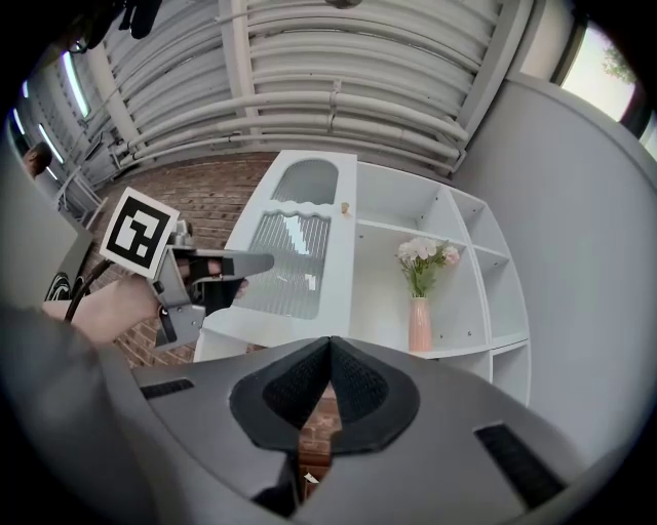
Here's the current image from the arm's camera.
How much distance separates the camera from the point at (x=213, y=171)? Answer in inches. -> About 38.0 in.
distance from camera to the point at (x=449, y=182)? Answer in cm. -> Its depth is about 117.0 cm.
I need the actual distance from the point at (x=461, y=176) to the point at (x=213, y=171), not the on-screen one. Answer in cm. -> That's roughly 210.7 cm.
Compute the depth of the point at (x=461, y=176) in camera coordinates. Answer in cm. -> Roughly 103.1 cm from the viewpoint.
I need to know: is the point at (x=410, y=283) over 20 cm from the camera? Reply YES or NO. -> YES
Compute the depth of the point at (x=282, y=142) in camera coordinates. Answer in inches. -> I'd say 42.2 in.
